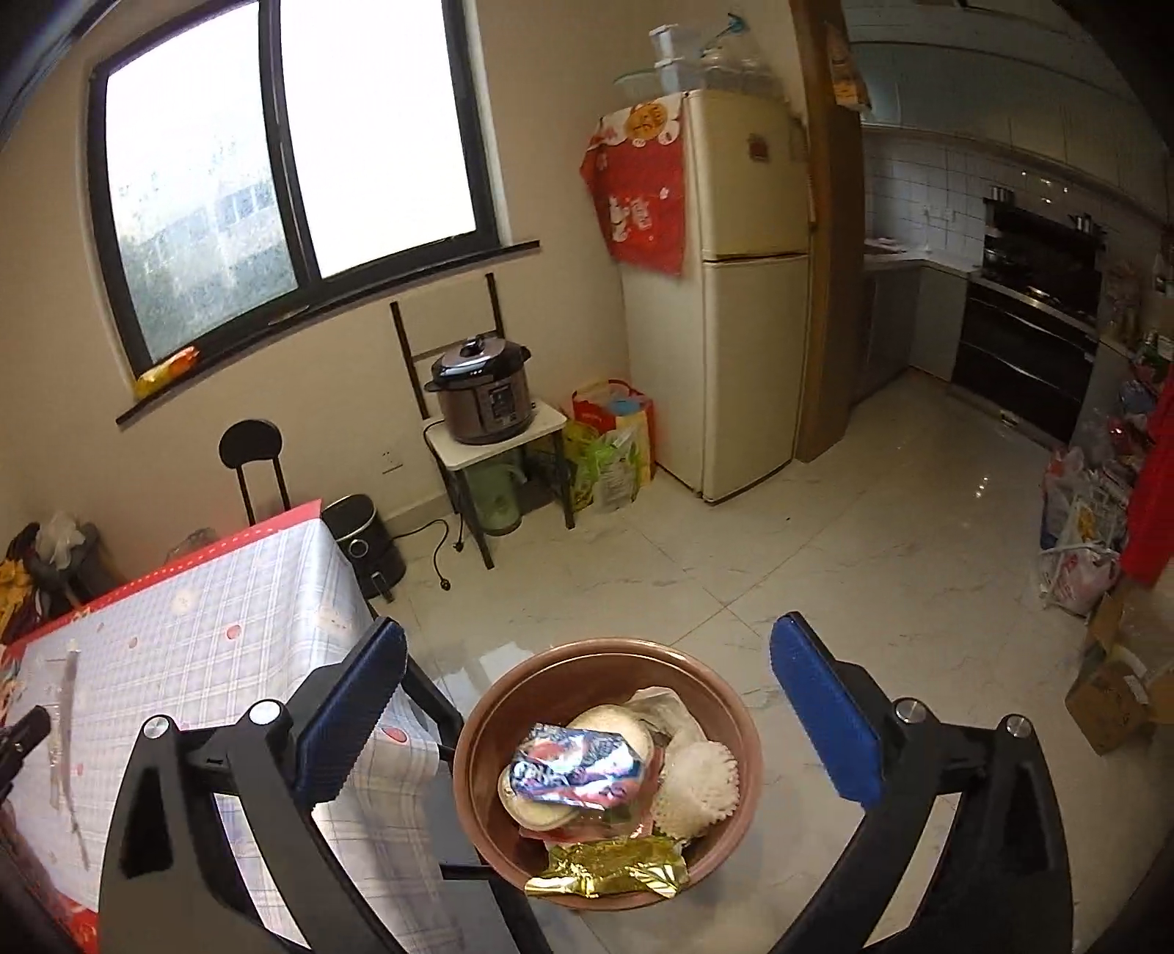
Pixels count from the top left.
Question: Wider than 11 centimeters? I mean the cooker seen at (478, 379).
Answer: Yes.

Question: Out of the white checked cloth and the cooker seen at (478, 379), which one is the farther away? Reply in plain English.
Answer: The cooker, I'd say.

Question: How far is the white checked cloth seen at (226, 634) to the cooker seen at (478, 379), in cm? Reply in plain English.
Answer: roughly 89.6 centimeters

